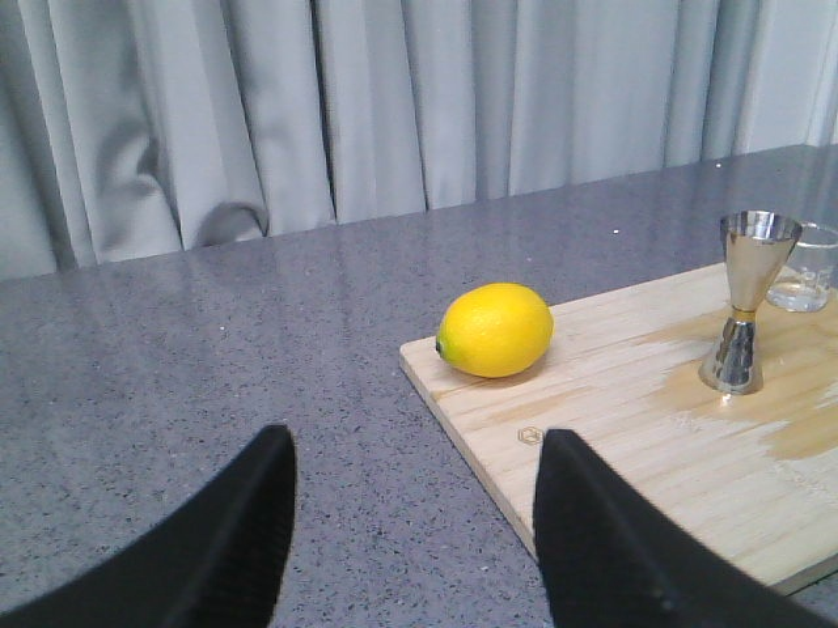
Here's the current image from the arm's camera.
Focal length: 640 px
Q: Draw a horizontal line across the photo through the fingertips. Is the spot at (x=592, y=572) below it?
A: yes
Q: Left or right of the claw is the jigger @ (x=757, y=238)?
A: right
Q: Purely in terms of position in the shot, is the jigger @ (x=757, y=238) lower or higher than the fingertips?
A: higher
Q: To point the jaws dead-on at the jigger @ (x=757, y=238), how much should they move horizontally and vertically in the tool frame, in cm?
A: right 20.6cm, down 3.7cm
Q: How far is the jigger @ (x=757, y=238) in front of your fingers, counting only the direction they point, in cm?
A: 27.4cm
